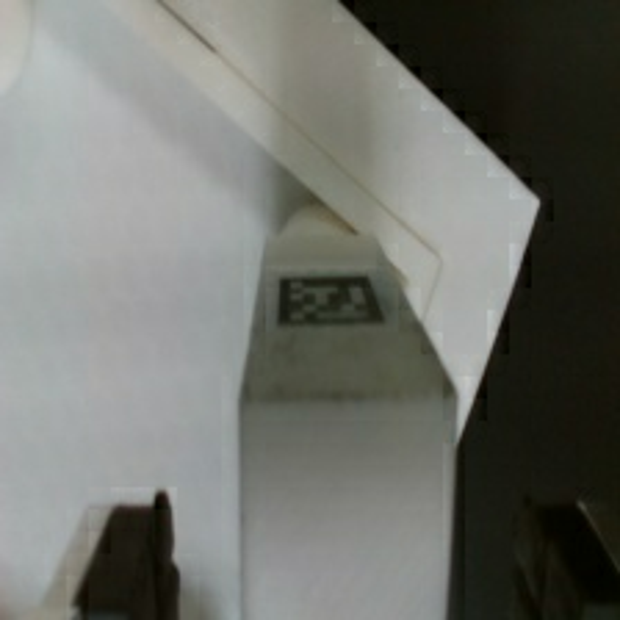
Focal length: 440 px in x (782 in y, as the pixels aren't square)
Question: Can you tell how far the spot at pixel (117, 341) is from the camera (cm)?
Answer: 15

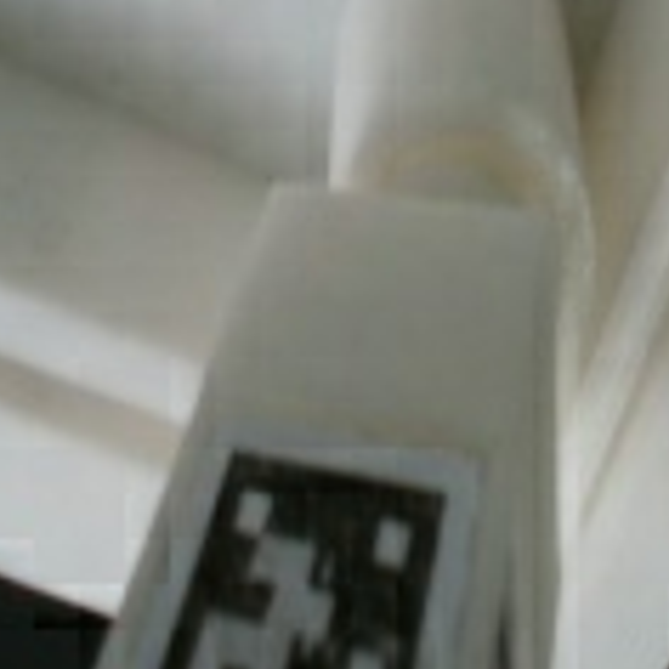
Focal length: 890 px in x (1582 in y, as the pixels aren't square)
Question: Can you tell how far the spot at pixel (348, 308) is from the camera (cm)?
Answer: 9

